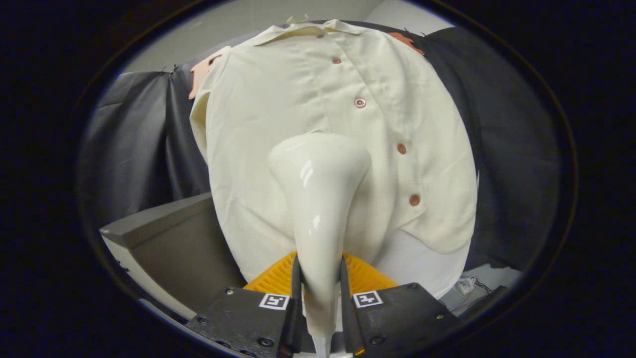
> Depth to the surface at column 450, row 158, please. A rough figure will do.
18 centimeters
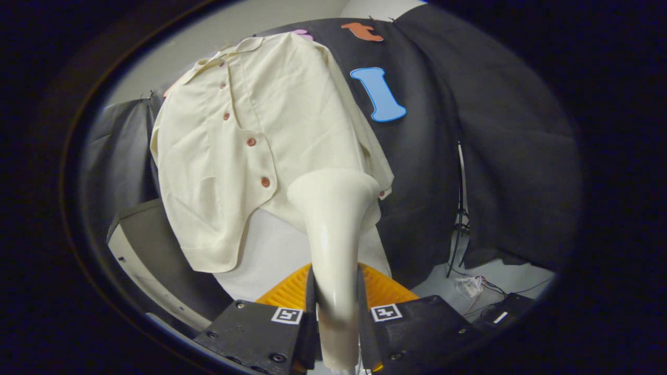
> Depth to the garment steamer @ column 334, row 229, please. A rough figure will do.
13 centimeters
